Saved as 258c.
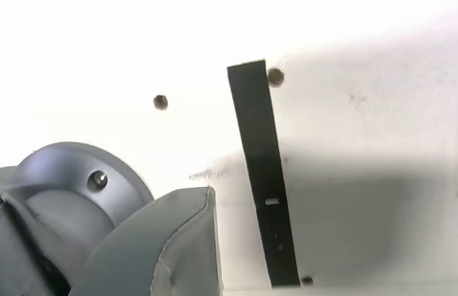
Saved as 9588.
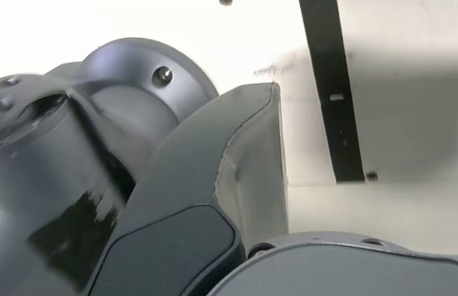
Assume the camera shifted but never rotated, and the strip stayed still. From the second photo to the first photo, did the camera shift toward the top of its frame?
yes
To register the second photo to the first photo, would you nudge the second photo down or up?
down
